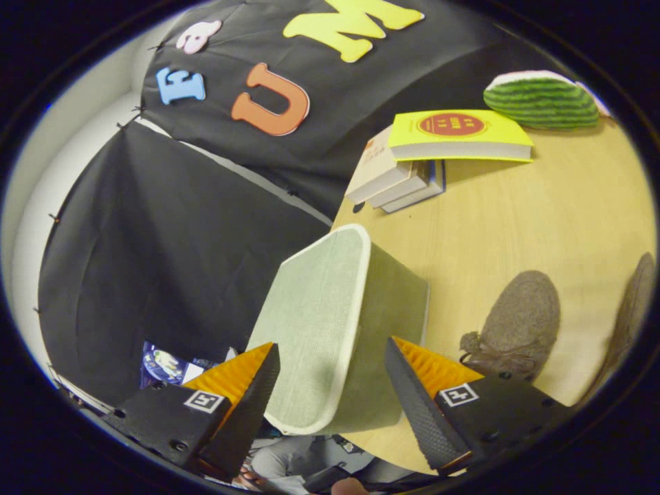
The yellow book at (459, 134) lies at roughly 30.7cm from the camera.
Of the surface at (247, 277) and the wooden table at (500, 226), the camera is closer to the wooden table at (500, 226).
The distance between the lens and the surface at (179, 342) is 83.6cm.
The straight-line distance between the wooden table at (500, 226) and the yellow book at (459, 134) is 20.2cm.
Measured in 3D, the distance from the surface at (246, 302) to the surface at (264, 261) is 24.6cm.
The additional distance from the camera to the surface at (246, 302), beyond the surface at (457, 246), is 67.1cm.
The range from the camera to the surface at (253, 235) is 101.6cm.
